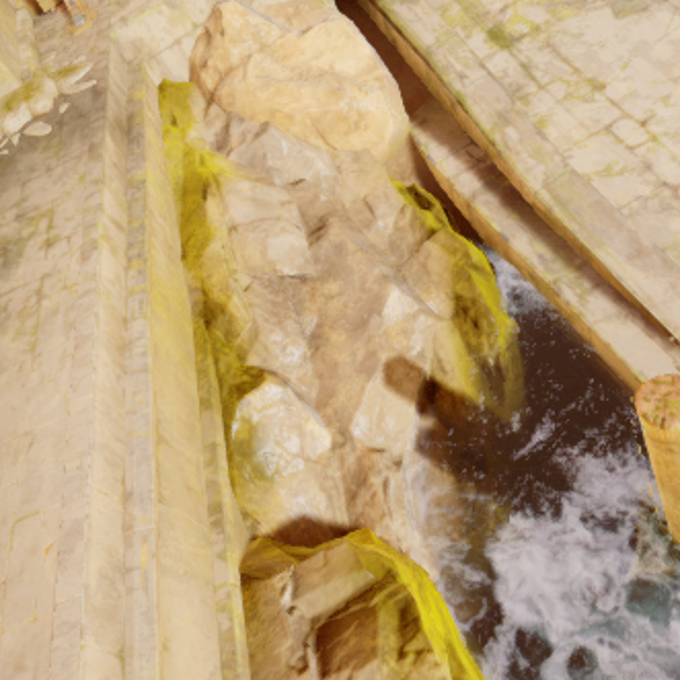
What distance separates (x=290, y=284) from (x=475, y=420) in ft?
7.76

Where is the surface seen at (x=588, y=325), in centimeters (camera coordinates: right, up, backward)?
(235, 14, -644)

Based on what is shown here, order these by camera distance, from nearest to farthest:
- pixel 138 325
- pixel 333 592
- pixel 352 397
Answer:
pixel 333 592
pixel 138 325
pixel 352 397

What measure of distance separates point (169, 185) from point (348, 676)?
18.4ft

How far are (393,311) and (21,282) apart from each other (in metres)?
3.59

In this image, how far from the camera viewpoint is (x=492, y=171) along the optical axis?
25.5ft

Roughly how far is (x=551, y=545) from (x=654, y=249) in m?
2.96

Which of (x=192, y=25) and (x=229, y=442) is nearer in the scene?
(x=229, y=442)

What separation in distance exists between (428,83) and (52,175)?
4936 millimetres

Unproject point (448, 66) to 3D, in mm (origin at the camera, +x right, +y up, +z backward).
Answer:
(1290, 3303, -7999)

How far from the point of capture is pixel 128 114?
7.67 metres

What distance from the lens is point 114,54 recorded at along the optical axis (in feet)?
26.4

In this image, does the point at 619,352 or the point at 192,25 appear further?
the point at 192,25

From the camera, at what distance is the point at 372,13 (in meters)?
9.35

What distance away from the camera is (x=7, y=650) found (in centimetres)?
370

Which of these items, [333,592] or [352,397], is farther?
[352,397]

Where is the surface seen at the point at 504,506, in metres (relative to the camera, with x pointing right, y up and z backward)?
(1.53, -1.57, -6.35)

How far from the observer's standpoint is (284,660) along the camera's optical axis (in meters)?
4.74

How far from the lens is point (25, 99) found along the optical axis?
7557mm

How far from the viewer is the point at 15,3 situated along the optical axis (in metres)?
9.45

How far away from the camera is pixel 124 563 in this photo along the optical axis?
4.22 meters

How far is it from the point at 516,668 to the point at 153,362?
13.6 ft

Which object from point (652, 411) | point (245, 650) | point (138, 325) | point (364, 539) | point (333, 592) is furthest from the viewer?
point (364, 539)
